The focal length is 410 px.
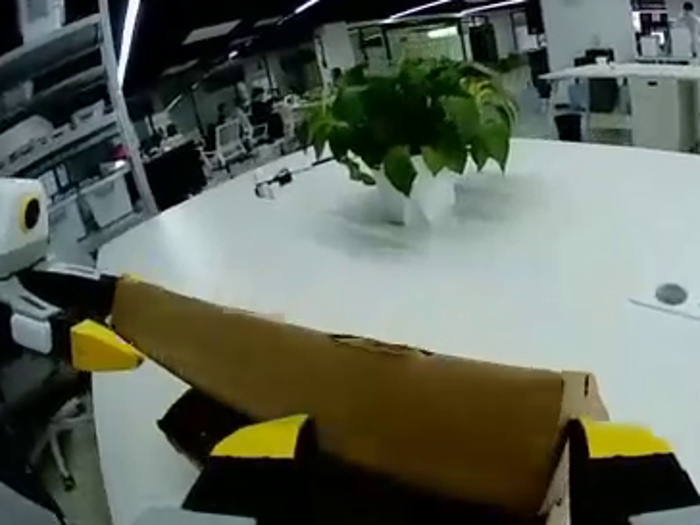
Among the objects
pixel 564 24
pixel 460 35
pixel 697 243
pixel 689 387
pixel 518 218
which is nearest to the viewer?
pixel 689 387

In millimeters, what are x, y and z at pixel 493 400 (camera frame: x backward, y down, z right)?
(-98, 37, 36)

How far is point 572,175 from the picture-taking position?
2.347ft

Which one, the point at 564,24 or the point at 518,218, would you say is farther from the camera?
the point at 564,24

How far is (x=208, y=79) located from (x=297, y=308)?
631.7 centimetres

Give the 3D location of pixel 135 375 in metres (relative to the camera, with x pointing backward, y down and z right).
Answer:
(-0.535, 0.168, -0.331)

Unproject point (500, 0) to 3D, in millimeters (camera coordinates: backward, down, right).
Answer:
(-4751, -3880, 2026)

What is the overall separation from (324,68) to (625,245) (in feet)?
20.214

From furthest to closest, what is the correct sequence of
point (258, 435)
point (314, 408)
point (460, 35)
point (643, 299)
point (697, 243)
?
point (460, 35), point (697, 243), point (643, 299), point (314, 408), point (258, 435)

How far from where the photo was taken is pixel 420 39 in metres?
5.356

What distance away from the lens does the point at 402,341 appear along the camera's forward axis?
441 millimetres

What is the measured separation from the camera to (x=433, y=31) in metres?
5.252

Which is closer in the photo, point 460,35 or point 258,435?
point 258,435

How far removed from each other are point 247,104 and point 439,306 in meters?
6.080

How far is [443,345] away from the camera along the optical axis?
415 millimetres

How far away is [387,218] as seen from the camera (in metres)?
0.774

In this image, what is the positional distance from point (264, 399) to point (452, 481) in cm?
7.5

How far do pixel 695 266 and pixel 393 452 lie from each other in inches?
18.89

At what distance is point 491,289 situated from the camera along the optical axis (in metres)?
0.476

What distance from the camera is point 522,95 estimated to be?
14.599 feet

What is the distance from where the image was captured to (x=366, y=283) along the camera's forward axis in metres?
0.580

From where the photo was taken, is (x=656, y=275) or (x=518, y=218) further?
(x=518, y=218)

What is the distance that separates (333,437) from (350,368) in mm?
23
